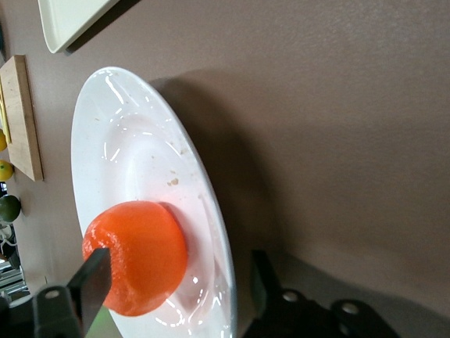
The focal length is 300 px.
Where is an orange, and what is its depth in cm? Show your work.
Position in the image: (141, 234)
Edge pixels: (116, 205), (158, 305)
Size in pixels = sqrt((158 - 116)**2 + (305 - 205)**2) = 108 px
Physical size ~ 7.2 cm
Distance = focal length * physical size / size in pixels = 300 * 7.2 / 108 = 20.0 cm
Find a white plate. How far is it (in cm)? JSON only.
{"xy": [134, 153], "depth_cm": 24.9}
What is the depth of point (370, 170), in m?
0.114
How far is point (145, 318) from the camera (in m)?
0.243
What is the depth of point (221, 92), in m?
0.169
